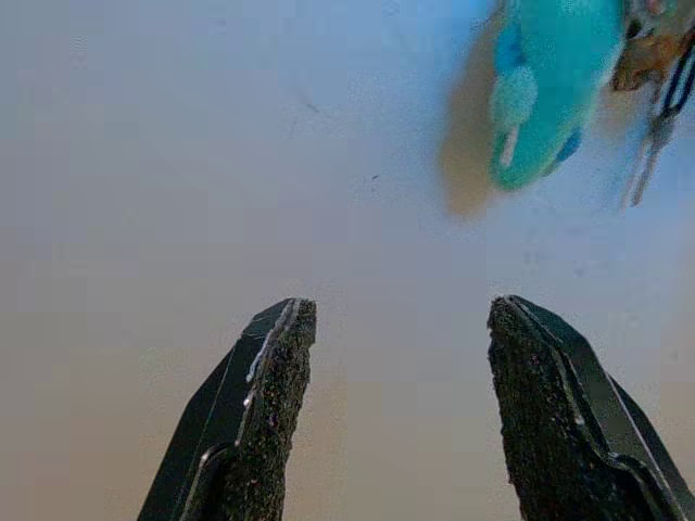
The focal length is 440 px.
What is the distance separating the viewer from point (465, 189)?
0.615 feet

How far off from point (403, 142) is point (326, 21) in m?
0.052

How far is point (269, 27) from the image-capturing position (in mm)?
148

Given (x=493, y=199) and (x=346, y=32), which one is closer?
(x=346, y=32)

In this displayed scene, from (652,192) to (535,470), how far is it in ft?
0.575

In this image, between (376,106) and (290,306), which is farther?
(376,106)

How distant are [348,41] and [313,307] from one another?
9.7 centimetres

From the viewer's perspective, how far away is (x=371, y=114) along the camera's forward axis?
0.167 meters

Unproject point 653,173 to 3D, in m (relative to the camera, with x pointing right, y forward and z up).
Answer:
(0.136, 0.197, 0.039)

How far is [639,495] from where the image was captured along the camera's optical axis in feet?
0.200

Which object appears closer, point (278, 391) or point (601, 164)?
point (278, 391)

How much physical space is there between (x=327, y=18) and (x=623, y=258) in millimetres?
178

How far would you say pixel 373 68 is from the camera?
16.0 cm

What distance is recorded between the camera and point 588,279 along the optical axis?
219 mm

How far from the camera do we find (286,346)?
3.61 inches

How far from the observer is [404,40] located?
0.157 m

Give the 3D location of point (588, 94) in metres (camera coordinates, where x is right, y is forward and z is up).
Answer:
(0.074, 0.137, 0.051)
